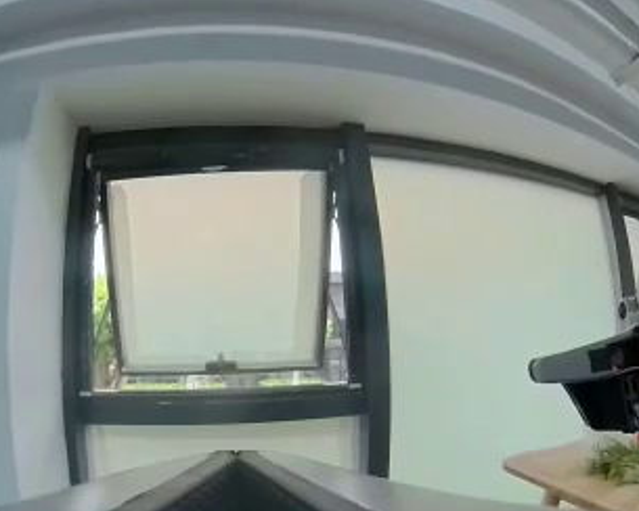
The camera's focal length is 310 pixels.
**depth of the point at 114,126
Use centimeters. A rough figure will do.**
82 centimeters

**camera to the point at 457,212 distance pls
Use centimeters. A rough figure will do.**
128 centimeters

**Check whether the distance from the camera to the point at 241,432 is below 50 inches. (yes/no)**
Yes

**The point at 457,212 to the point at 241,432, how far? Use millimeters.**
1122 millimeters

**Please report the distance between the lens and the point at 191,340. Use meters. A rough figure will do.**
1.02 meters

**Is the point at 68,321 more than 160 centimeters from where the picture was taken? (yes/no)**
No

